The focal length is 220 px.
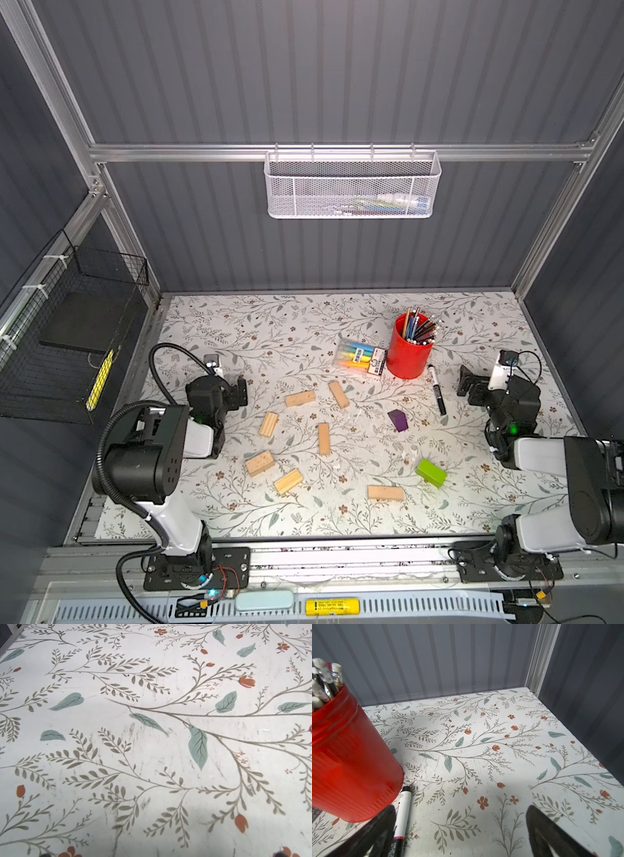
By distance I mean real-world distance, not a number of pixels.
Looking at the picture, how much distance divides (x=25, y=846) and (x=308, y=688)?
258 mm

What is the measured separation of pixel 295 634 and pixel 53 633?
0.299m

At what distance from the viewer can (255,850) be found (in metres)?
0.129

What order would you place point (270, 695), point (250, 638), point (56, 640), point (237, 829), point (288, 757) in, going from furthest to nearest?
point (56, 640) > point (250, 638) > point (270, 695) > point (288, 757) > point (237, 829)

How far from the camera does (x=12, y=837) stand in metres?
0.145

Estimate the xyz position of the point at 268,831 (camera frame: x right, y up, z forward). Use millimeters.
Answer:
(70, -53, 134)

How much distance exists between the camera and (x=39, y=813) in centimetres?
15.2

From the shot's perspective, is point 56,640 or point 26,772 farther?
point 56,640

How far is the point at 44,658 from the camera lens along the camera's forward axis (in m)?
0.261

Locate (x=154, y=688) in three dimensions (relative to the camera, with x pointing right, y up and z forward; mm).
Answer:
(-1, 48, 218)

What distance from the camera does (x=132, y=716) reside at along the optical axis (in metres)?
0.198

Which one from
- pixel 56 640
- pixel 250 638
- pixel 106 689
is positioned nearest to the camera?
pixel 106 689

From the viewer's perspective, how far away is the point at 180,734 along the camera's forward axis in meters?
0.183

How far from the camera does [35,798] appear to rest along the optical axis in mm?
159

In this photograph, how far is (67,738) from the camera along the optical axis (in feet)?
0.621

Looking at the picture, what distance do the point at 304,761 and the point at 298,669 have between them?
10.7cm

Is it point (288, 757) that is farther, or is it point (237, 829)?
point (288, 757)

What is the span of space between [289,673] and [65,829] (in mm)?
236

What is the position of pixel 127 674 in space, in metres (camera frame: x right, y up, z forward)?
(-0.030, 0.066, 0.233)

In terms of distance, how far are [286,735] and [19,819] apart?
206mm

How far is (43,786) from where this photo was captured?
0.538ft

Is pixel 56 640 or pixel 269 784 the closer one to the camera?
pixel 269 784

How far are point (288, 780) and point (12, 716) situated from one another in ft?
0.781
